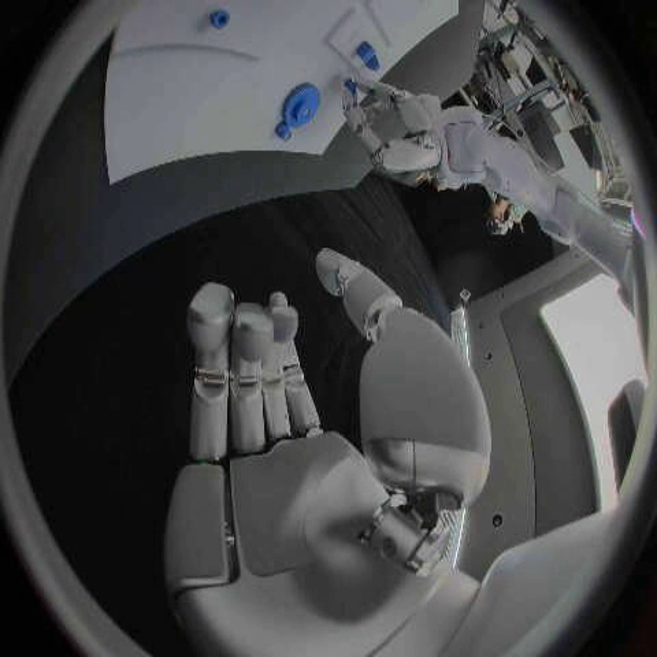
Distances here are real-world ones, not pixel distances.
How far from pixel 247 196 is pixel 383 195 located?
7.209ft

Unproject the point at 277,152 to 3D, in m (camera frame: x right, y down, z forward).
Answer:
(-0.083, -0.250, 0.263)

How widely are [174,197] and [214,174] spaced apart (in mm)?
65

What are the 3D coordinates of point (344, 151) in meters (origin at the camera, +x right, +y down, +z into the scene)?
(0.056, -0.383, 0.407)

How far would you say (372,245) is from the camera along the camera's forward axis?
1.510 meters

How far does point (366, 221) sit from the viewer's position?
1509 millimetres

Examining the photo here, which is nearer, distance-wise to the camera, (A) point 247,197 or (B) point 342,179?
(A) point 247,197

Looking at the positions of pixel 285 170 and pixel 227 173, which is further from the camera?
pixel 285 170

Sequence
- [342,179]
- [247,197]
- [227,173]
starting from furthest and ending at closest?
[342,179] > [247,197] > [227,173]

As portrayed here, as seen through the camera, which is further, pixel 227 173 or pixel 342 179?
pixel 342 179

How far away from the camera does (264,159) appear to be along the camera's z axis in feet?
0.847

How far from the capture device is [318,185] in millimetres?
494

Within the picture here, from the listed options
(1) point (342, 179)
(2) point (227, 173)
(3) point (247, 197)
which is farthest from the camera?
(1) point (342, 179)

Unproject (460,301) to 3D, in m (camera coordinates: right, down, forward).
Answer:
(2.834, -0.425, 3.156)

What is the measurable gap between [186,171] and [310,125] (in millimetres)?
212

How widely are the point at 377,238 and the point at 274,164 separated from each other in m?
1.488

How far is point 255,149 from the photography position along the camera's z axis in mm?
223

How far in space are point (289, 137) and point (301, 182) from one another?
0.696ft

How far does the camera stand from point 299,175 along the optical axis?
0.379 metres

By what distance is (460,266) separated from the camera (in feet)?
9.541

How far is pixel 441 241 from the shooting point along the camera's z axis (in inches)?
112.16

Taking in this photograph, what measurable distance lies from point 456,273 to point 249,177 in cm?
395.0

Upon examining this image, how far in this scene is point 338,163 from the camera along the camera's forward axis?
448mm
